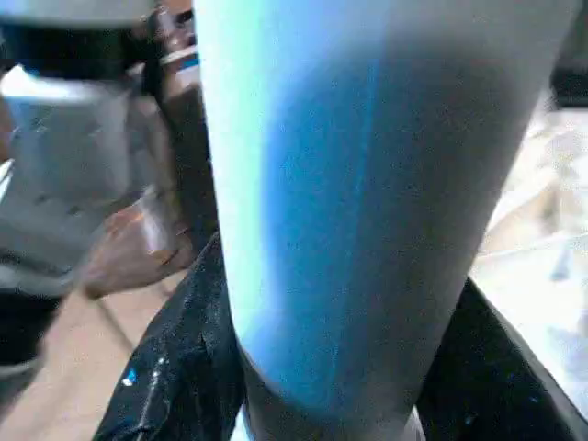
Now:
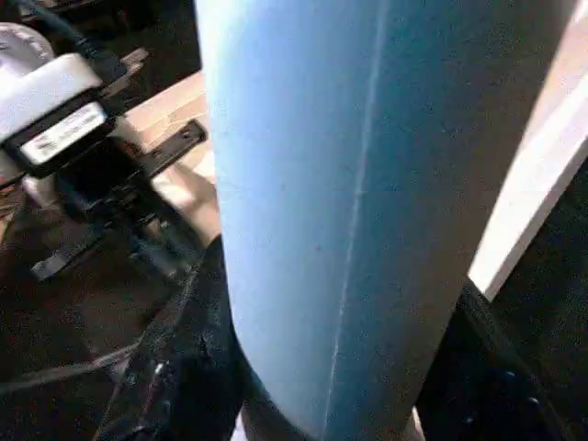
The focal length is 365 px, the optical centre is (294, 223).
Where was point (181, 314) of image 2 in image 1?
on the gripper
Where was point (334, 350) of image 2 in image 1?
moved
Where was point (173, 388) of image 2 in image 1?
on the gripper
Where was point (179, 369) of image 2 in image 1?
on the gripper
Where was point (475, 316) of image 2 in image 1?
on the gripper
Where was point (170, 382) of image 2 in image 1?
on the gripper
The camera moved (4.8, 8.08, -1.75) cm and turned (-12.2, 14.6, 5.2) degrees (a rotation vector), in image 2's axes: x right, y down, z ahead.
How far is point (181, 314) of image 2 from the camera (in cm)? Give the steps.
Match in image 1: it moves with the camera, so can't triangulate
Depth by eye ≈ 6.7 cm
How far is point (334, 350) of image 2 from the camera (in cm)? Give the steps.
Match in image 1: it moved, so can't triangulate
Depth by eye ≈ 6.1 cm
